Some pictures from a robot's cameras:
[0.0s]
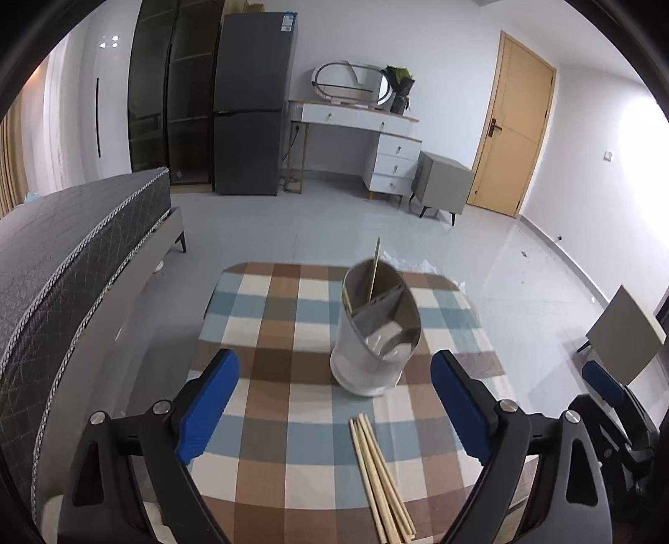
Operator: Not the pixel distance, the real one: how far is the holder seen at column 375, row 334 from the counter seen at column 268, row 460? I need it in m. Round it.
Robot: ~0.2 m.
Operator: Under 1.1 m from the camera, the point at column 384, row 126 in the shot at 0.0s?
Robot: No.
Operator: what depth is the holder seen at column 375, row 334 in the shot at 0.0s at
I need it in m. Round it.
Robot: ~0.4 m.
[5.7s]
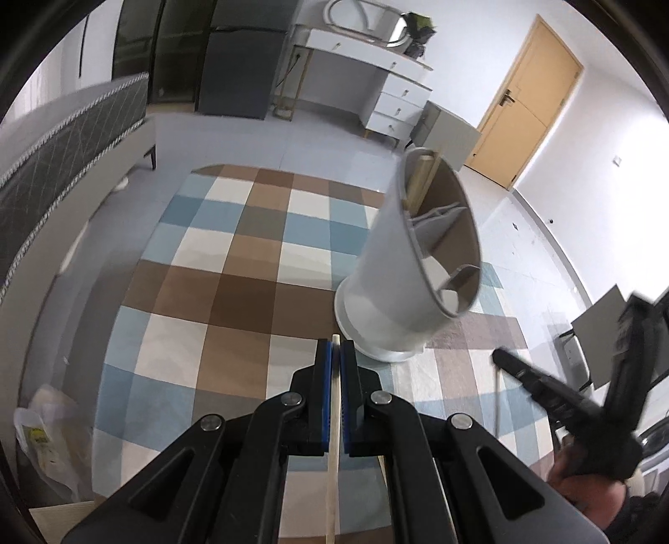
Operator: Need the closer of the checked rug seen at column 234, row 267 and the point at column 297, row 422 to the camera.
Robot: The point at column 297, row 422.
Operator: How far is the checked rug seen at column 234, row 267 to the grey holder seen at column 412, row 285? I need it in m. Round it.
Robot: ~0.2 m.
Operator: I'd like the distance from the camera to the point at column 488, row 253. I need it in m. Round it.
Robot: ~1.2 m.
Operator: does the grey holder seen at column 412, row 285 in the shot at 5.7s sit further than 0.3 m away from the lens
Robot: No.
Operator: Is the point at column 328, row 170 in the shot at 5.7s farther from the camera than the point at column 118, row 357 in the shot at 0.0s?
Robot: Yes.
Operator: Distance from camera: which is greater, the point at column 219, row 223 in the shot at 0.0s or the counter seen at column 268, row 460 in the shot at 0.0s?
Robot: The point at column 219, row 223 in the shot at 0.0s.
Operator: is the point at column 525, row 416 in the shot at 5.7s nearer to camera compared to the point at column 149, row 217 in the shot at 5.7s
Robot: Yes.
